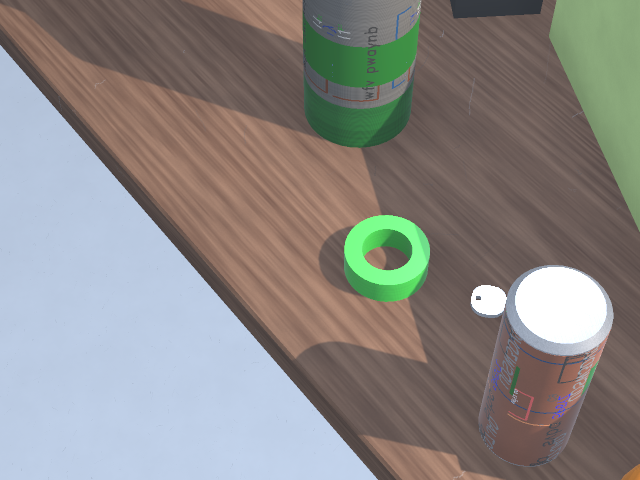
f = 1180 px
**Estimate how far from the lens the spot at (x=101, y=123) is. (Unit: centimeters) Roughly is fine.**
83 cm

**dist the spot at (x=387, y=74) to the can at pixel (x=543, y=363) in centimeters? Roughly is fine.**
26 cm

**Can you see whether the can at pixel (x=543, y=363) or the spot at (x=387, y=74) is farther from the camera?**
the spot at (x=387, y=74)

**What is the depth value of the spot at (x=577, y=342) in centimeters? Roughly is fine.**
57 cm

**Tell me by how much the spot at (x=560, y=19) is farther from the camera than the spot at (x=371, y=34). (Unit: centimeters) Roughly is fine.**
12 cm

**Quick check: how far is the spot at (x=371, y=34) from the spot at (x=531, y=451) in centimeters? Roughly is fine.**
27 cm

